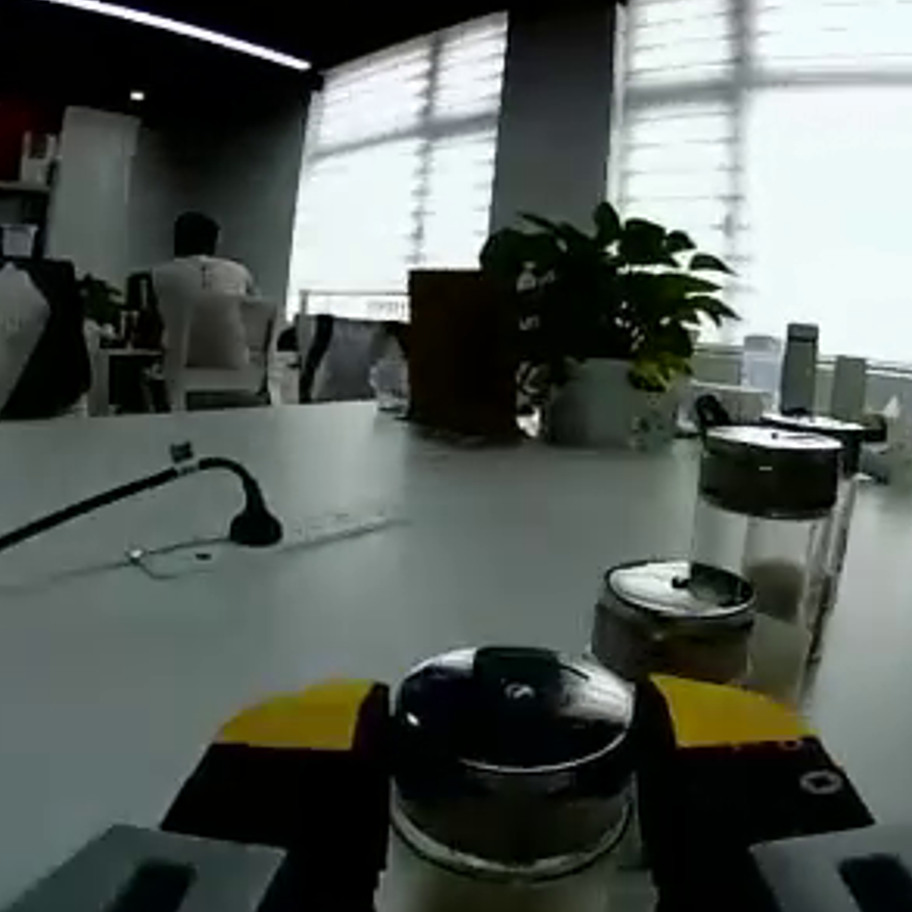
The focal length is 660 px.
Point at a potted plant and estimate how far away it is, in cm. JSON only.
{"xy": [602, 328], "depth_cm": 96.0}
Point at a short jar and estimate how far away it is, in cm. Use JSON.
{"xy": [676, 617], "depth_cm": 15.1}
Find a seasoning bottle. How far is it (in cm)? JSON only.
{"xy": [512, 857], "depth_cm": 9.1}
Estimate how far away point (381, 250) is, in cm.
370.5
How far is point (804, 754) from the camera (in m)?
0.072
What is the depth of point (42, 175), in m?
3.619
